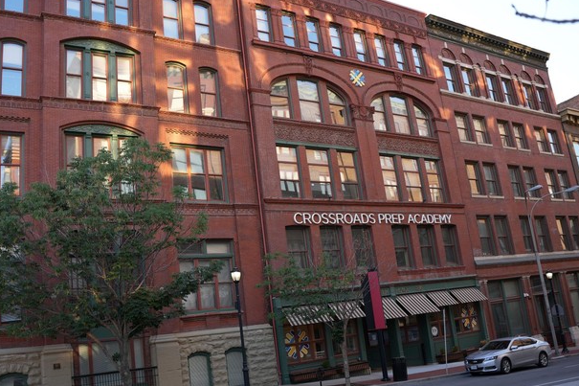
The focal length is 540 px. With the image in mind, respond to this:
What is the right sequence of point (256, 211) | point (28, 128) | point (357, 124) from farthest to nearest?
point (357, 124), point (256, 211), point (28, 128)

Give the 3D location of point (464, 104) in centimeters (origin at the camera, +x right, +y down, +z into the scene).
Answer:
(1222, -615, 3819)

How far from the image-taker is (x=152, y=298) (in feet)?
59.5

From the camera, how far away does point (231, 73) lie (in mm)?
28327

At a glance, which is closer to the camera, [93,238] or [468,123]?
[93,238]

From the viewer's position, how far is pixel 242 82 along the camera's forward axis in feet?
93.6

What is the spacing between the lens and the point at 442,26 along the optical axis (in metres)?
38.4

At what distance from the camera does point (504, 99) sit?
41.2 metres

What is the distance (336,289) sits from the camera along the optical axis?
23.2m

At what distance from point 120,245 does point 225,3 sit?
54.7 ft

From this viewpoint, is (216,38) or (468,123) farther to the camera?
(468,123)

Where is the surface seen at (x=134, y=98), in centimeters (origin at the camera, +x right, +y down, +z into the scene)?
(-724, -442, 2496)

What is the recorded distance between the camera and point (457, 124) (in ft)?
124

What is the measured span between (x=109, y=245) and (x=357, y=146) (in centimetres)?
1694

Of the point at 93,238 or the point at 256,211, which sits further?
the point at 256,211

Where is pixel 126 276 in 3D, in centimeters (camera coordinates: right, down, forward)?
(-547, 280, 1792)

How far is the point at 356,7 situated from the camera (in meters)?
34.4

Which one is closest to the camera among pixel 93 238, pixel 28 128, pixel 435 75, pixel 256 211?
pixel 93 238

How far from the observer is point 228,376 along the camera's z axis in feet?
77.8

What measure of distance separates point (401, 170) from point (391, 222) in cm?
378

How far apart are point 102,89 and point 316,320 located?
46.5 ft

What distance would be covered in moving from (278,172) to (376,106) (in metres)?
9.39

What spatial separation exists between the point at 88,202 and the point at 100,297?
3138 mm
